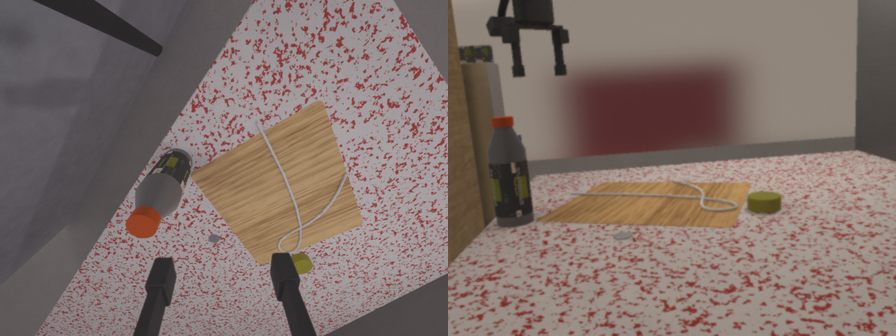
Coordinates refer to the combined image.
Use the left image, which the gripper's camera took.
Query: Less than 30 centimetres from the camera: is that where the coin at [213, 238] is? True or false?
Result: False
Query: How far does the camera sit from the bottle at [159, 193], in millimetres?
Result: Approximately 192 millimetres.
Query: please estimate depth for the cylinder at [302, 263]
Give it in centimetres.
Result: Close to 40.3 centimetres.
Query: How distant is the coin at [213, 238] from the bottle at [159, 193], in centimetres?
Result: 24.1 centimetres or so.
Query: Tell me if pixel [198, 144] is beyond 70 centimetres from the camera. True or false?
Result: False
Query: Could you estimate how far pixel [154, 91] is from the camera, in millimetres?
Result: The depth is 831 millimetres.
